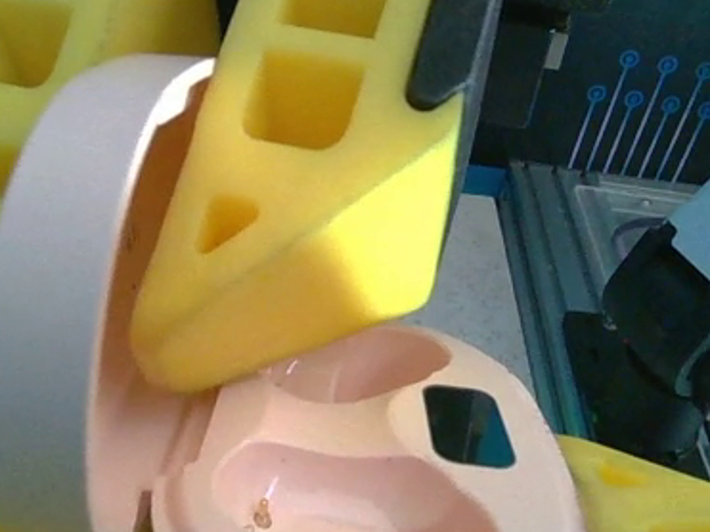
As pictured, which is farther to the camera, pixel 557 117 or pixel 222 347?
pixel 557 117

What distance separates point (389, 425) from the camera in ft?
0.244

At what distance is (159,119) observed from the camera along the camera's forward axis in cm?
6.0

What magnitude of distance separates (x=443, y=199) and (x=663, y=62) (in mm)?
674

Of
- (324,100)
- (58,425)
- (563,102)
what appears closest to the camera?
(58,425)

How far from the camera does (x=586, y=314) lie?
1.869 ft

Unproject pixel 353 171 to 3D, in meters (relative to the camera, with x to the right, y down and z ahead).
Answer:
(0.000, -0.009, 0.068)

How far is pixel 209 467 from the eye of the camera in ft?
0.217

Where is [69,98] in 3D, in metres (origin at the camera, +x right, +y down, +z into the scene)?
(-0.023, -0.013, 0.058)

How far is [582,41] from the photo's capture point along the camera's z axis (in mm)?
652

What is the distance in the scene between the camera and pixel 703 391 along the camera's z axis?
40.7 cm

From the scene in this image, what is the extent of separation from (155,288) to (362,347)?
0.034m

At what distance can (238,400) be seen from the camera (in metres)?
0.077

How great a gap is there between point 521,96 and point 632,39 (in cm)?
58.8

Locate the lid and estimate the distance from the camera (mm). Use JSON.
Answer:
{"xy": [62, 301], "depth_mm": 51}

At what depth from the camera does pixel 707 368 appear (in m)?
0.400

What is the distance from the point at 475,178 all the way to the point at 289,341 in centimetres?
67.7

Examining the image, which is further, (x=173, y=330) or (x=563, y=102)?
(x=563, y=102)
